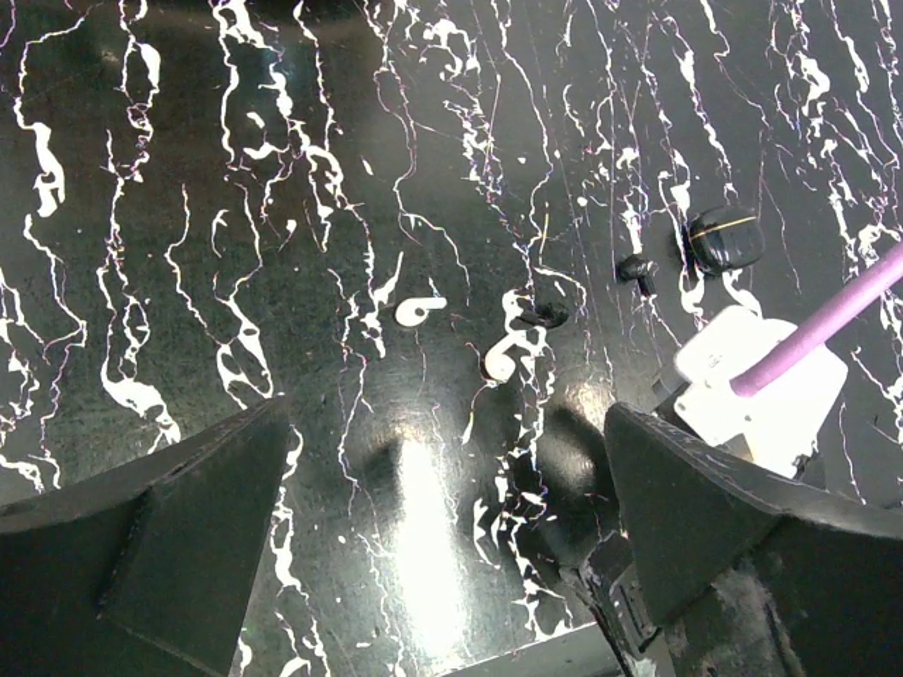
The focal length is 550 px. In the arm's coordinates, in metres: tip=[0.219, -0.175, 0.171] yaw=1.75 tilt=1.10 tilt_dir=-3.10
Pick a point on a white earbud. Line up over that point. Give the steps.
White earbud: pixel (412, 310)
Spot straight below the gripper: (370, 440)
Offset right in the image ≈ 0.019 m
Offset up in the image ≈ 0.073 m
Image right, in the arm's axes = (cos(yaw), sin(yaw)) = (cos(1.75), sin(1.75)) = (-0.178, 0.984)
Image up, in the arm's axes = (-sin(yaw), cos(yaw)) = (-0.984, -0.178)
Move = offset right × image right + offset up × image up = 0.019 × (-0.178, 0.984) + 0.073 × (-0.984, -0.178) = (-0.075, 0.006) m
Target = tip + move = (0.219, -0.175) + (-0.075, 0.006) = (0.144, -0.169) m
Distance to move = √((-0.075)² + 0.006²) = 0.075 m
Lined up already (within 0.02 m)? 0.075 ≥ 0.02, so no
